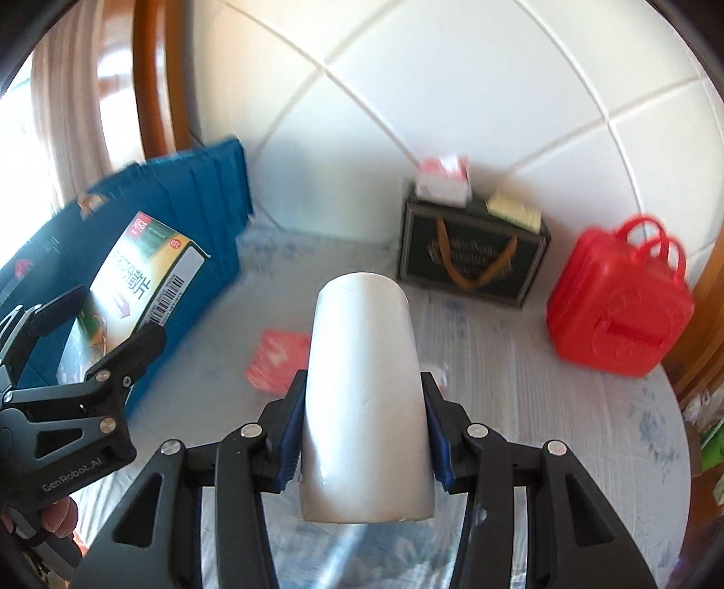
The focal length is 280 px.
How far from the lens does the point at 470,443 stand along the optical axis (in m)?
0.07

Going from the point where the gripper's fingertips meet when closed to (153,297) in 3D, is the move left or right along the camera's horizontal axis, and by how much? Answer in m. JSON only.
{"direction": "left", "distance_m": 0.111}

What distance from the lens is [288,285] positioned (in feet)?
1.85

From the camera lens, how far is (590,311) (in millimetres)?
321

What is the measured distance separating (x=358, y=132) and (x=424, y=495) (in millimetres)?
623

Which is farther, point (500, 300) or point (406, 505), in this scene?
point (500, 300)

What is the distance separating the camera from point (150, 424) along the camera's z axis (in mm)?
319

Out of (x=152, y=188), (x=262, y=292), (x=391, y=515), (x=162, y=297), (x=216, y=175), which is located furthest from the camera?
(x=262, y=292)

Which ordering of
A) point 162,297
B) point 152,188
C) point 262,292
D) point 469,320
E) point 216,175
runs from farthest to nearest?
point 262,292, point 469,320, point 216,175, point 152,188, point 162,297

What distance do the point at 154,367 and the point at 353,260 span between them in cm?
47.5

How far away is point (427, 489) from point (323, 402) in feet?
0.14

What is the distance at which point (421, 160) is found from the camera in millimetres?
517

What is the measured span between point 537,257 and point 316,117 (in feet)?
1.79

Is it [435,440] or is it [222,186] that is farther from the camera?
[222,186]

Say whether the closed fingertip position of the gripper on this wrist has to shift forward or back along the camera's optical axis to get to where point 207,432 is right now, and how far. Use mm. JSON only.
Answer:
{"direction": "forward", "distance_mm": 198}

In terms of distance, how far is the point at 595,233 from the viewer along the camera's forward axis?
321mm

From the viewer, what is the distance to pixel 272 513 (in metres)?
0.26

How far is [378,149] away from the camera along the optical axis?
1.739 ft

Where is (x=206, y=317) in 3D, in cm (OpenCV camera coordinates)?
(-31.1, 2.3, 49.5)

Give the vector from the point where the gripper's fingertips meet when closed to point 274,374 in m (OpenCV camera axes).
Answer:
(-0.116, 0.054, 0.218)

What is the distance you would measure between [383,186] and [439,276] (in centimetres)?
24.0

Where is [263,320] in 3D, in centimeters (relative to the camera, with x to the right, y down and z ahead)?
(-18.1, 2.7, 49.2)

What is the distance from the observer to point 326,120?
1.697 feet

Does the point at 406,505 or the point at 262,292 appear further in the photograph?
the point at 262,292

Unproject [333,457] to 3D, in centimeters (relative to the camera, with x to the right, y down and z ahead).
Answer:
(-0.8, 4.5, 7.4)

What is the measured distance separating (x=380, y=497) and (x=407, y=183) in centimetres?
59.8

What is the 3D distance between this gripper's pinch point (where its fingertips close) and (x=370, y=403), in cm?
4.6
